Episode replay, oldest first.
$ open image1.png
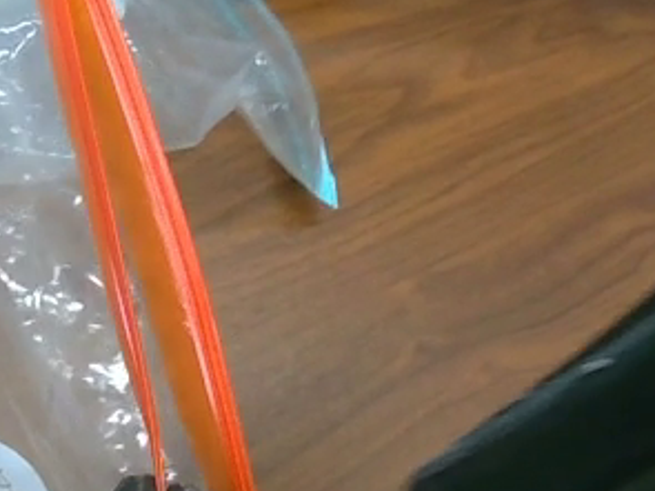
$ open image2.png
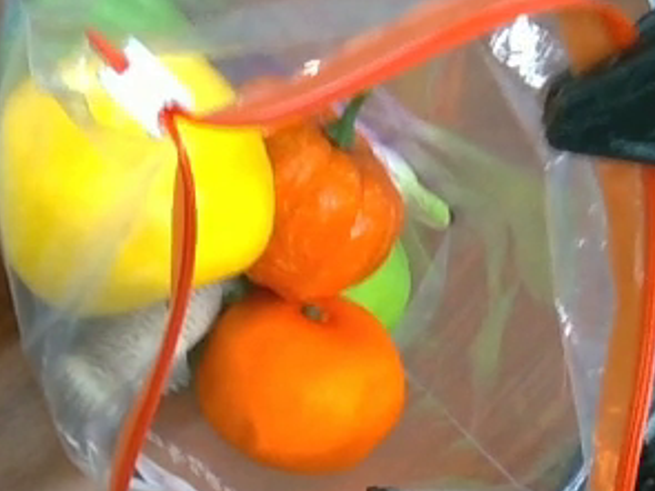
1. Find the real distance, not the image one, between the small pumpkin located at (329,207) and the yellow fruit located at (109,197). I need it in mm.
83 millimetres.
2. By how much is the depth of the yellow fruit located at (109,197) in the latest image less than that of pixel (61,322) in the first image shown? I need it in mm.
105 millimetres.
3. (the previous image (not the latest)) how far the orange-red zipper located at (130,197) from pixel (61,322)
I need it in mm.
187 millimetres.
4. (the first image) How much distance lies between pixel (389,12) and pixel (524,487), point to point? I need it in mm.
332 millimetres.
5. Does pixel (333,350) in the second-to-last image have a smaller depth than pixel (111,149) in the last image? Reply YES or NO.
NO.
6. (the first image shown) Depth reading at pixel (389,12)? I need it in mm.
455 millimetres.
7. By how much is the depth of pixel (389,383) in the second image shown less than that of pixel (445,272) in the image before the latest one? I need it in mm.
125 millimetres.
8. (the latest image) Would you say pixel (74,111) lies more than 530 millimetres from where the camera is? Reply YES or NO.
NO.
